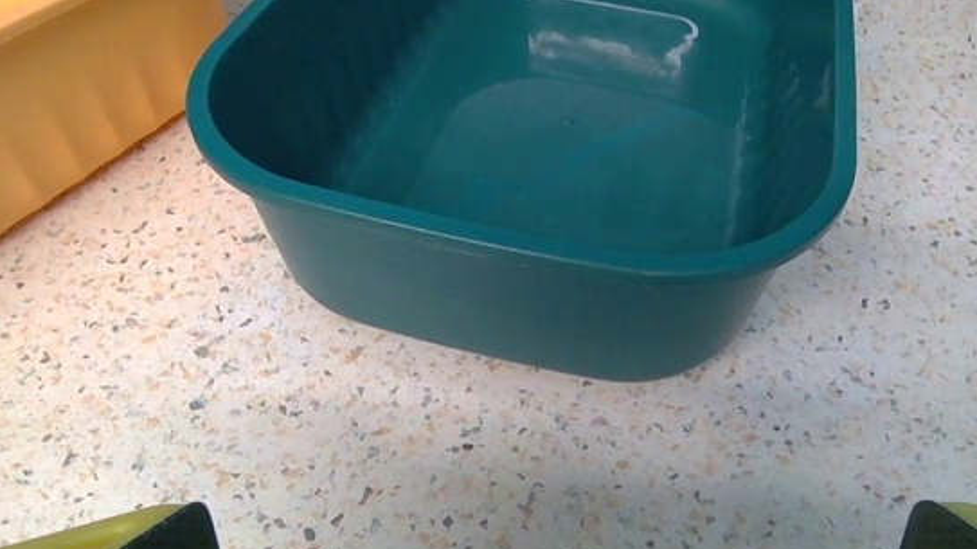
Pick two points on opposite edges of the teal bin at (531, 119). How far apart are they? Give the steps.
True size ≈ 15.9 cm
Edge pixels: (189, 109), (853, 109)
Size in pixels = 853 − 189 = 664 px
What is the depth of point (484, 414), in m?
0.190
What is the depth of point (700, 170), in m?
0.252
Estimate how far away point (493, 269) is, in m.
0.153
